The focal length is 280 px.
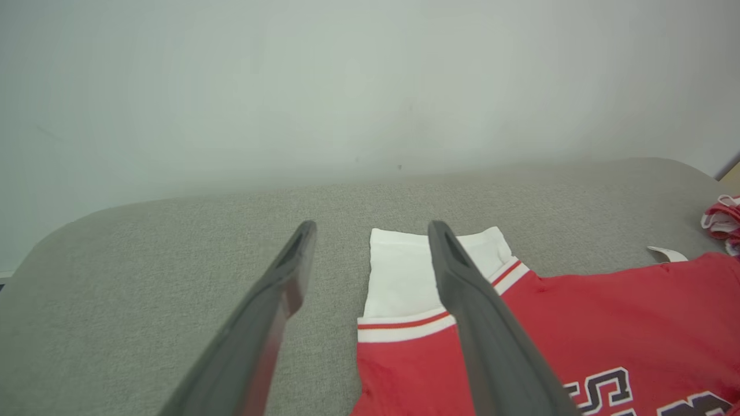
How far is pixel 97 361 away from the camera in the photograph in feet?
0.62

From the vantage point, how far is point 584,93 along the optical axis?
55.2cm

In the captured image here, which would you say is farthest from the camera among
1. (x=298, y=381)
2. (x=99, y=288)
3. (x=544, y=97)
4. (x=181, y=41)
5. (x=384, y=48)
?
(x=544, y=97)

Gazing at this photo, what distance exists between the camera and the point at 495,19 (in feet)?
1.37

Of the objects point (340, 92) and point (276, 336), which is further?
point (340, 92)

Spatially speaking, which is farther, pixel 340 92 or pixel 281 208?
pixel 340 92

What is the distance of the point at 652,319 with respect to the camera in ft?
0.77

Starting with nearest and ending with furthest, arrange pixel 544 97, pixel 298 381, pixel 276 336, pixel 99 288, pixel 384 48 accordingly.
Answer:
pixel 276 336, pixel 298 381, pixel 99 288, pixel 384 48, pixel 544 97

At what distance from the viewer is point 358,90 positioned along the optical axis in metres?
0.44

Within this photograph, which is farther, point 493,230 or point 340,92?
point 340,92

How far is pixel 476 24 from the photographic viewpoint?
0.42 meters

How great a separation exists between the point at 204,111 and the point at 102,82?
12.4 centimetres

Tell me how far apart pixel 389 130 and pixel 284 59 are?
0.21 meters

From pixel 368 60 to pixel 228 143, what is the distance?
9.94 inches

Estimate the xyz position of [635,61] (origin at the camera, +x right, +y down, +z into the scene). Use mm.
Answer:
(533, -276, 529)

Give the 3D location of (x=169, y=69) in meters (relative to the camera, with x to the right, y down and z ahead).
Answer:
(-0.261, -0.172, 0.361)

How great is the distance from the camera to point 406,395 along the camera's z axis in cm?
18.0

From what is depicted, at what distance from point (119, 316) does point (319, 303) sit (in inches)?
6.23

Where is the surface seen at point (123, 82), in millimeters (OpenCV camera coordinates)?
(-321, -155, 357)

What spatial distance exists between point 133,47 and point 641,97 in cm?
93.4

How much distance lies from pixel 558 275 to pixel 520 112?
39.2cm

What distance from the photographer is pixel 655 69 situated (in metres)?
0.55

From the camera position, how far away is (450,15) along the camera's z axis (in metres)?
0.40
